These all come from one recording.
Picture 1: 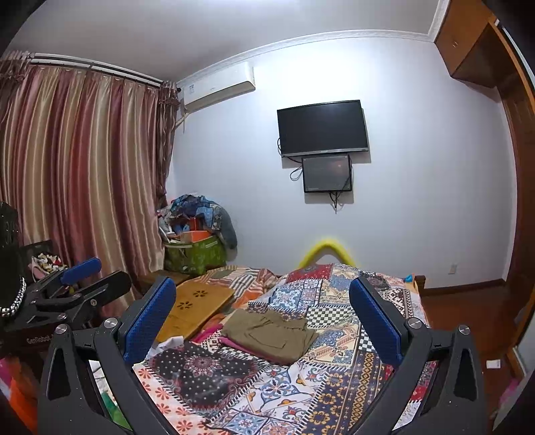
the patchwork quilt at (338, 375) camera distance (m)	0.39
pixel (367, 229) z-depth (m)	1.54
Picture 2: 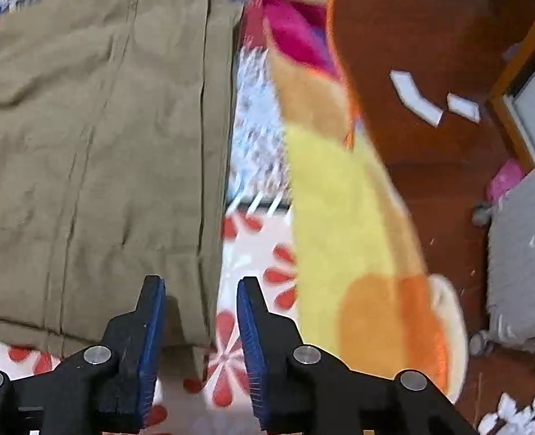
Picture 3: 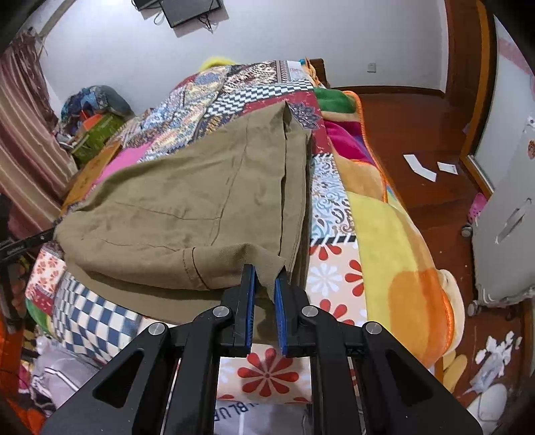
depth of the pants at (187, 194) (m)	0.23
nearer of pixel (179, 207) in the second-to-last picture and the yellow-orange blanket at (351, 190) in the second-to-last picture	pixel (179, 207) in the second-to-last picture
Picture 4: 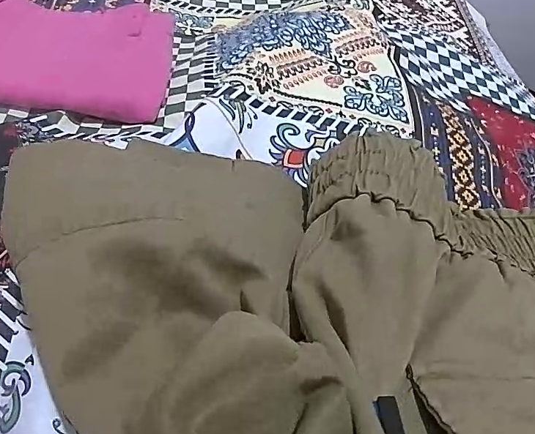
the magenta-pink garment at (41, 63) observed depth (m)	0.30
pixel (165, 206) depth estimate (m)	0.15
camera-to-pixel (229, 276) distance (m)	0.13
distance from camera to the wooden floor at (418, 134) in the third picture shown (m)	0.97
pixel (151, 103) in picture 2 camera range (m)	0.19
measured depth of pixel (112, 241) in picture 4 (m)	0.14
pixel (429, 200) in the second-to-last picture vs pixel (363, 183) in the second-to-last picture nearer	pixel (363, 183) in the second-to-last picture
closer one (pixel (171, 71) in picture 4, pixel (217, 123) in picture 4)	pixel (217, 123) in picture 4
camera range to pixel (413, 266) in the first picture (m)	1.41
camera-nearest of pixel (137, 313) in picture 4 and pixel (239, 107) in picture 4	pixel (137, 313) in picture 4
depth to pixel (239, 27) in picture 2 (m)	0.26
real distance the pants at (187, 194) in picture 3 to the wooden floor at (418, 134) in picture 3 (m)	1.43
